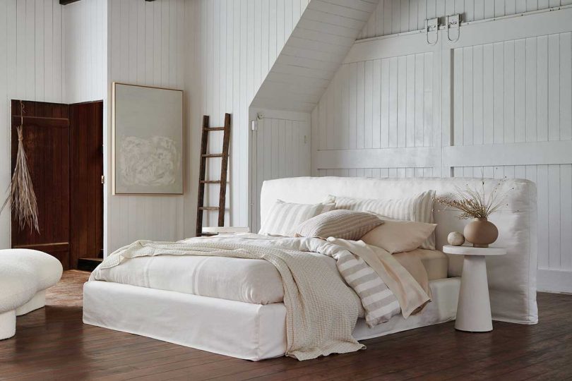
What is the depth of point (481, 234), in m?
4.555
